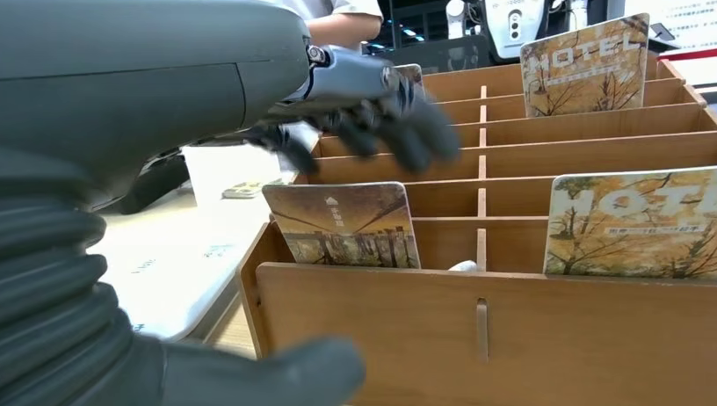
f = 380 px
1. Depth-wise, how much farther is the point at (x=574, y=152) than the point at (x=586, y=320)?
Around 4.9 centimeters deeper.
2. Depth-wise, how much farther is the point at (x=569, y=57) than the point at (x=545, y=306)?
Around 5.2 centimeters deeper.
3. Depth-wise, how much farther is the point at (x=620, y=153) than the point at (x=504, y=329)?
Around 3.3 centimeters deeper.
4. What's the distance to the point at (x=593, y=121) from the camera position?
Depth: 18.2 centimeters.
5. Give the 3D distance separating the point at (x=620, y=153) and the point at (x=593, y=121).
I'd say 2.7 centimeters.
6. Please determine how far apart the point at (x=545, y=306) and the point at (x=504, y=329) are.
I get 1.6 centimeters.
